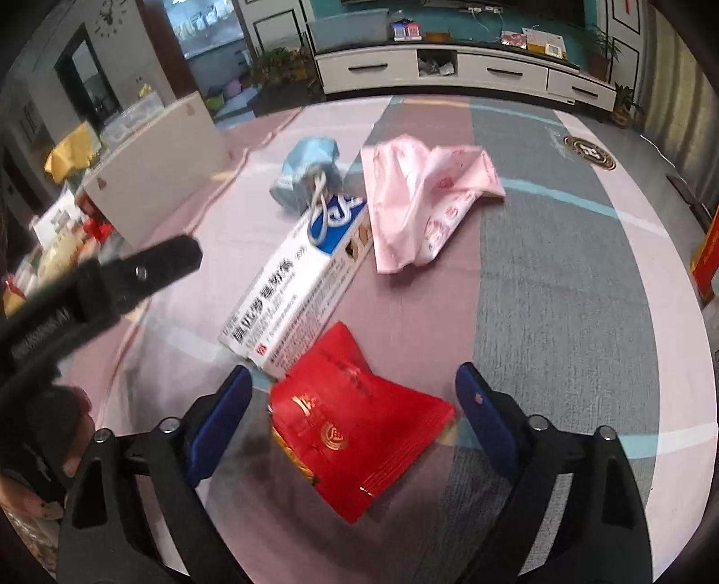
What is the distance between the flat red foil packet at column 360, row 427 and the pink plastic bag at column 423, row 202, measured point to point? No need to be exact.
120 millimeters
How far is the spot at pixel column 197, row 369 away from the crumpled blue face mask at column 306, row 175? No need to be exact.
149 millimeters
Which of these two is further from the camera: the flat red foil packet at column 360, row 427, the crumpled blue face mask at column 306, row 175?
the crumpled blue face mask
